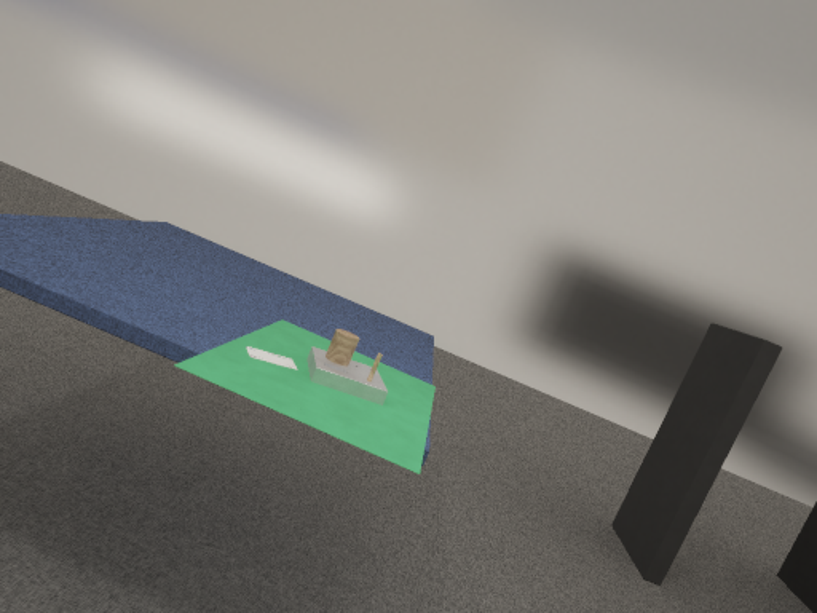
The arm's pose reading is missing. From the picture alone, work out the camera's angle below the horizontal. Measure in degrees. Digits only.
7
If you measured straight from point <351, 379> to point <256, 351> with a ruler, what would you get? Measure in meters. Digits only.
0.173
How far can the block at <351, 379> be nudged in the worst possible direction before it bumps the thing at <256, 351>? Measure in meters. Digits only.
0.022
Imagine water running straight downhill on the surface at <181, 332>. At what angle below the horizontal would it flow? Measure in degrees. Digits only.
0
